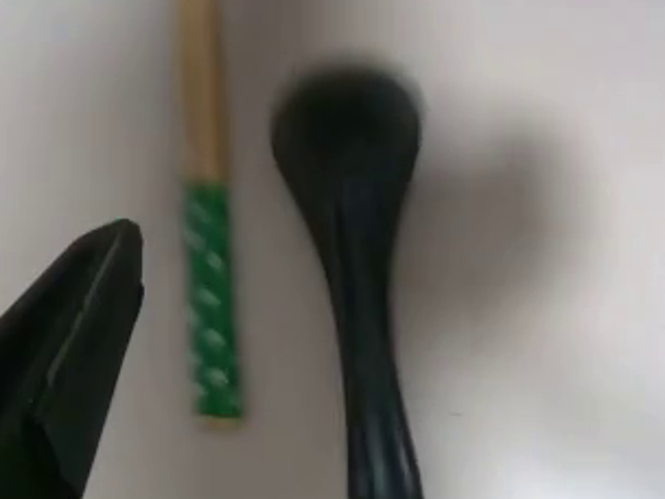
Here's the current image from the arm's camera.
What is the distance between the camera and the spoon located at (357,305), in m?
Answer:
0.21m
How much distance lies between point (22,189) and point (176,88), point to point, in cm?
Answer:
6cm
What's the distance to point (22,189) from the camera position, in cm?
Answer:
24cm
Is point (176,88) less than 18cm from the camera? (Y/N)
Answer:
N
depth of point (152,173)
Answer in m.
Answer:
0.24m
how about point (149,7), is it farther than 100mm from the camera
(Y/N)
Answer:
Y
